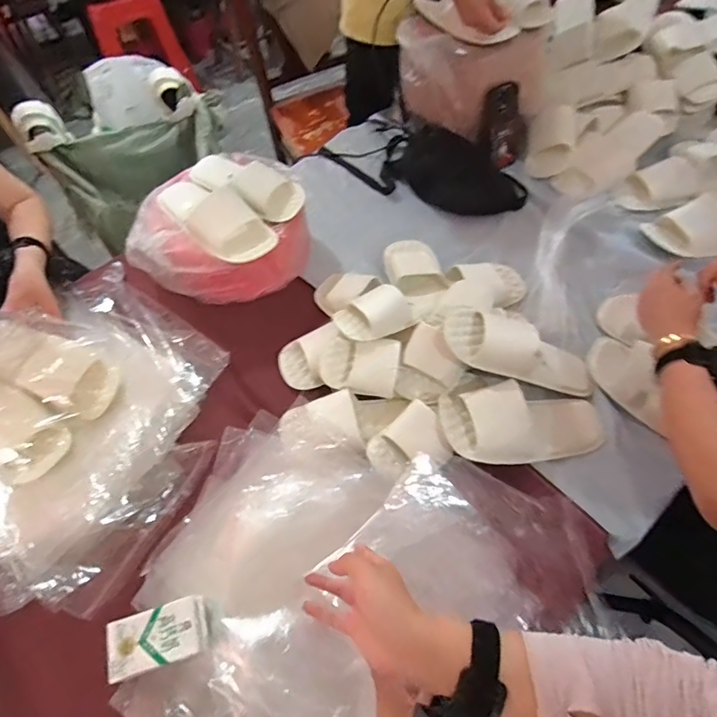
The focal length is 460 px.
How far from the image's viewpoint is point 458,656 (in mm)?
355

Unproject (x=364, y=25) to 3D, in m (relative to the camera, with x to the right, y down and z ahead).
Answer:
(0.012, -0.691, 0.948)

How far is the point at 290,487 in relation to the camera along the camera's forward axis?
64.2cm

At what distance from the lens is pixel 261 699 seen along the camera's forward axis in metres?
0.525

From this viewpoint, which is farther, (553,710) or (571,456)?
(571,456)

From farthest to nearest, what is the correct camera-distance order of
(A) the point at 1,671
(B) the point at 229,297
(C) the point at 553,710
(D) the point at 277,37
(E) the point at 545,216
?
1. (D) the point at 277,37
2. (E) the point at 545,216
3. (B) the point at 229,297
4. (A) the point at 1,671
5. (C) the point at 553,710

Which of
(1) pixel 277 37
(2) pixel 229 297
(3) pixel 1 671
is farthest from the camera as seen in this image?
(1) pixel 277 37

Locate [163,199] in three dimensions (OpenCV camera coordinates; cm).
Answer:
(-34.4, -28.1, 80.0)

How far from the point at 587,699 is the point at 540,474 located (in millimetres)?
377

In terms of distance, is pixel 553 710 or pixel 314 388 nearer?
pixel 553 710

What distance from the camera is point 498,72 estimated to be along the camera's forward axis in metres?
0.873

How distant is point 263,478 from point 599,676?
44.6 centimetres

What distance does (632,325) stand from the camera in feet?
2.482

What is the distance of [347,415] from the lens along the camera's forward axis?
0.678m

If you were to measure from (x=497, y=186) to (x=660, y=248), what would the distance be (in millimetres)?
338

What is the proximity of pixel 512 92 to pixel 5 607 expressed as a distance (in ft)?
3.808

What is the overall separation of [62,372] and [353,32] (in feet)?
2.892

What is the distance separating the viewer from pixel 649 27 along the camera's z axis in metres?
0.940

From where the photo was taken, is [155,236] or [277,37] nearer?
[155,236]

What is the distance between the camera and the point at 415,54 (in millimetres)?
889

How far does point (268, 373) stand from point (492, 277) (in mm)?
428

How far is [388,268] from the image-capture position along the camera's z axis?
853 mm

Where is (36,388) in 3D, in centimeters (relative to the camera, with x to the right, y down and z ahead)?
(-48.0, 4.5, 67.6)
